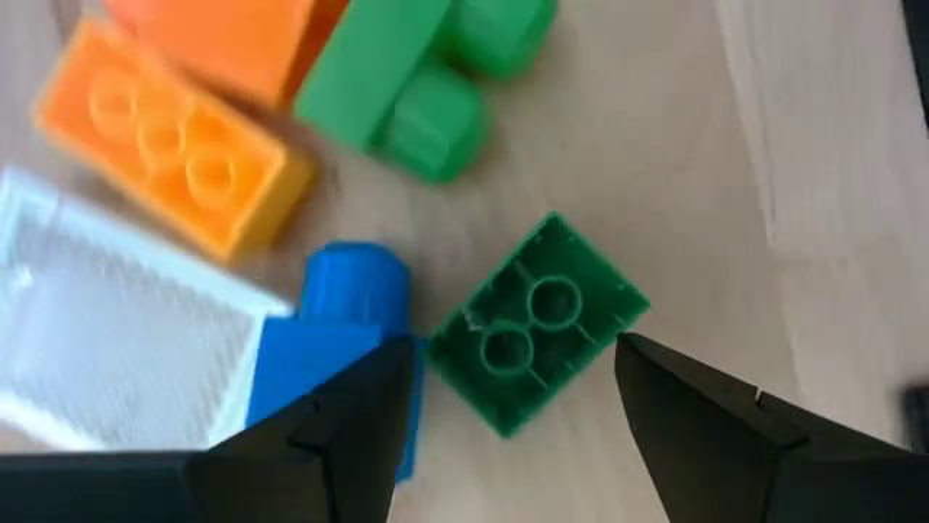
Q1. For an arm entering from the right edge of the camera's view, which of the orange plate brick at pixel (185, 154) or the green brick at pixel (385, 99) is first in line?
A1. the green brick

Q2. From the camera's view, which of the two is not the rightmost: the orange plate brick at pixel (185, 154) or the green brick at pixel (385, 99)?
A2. the orange plate brick

